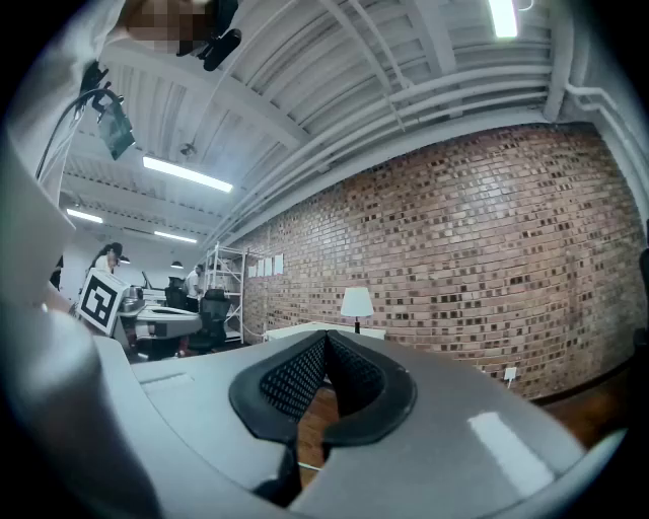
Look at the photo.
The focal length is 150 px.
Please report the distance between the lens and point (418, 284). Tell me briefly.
1.07 metres.
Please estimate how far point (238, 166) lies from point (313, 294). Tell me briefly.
About 2.30 metres.
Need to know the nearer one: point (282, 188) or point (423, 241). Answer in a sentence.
Point (423, 241) is the nearer one.
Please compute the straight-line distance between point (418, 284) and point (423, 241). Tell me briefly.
Around 0.34 metres.
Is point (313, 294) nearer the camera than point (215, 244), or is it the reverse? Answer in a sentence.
Point (313, 294) is nearer.
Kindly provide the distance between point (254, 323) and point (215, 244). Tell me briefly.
Roughly 3.32 metres in a straight line.
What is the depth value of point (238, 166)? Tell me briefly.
2.07 metres or so.
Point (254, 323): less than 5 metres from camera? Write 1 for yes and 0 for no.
1
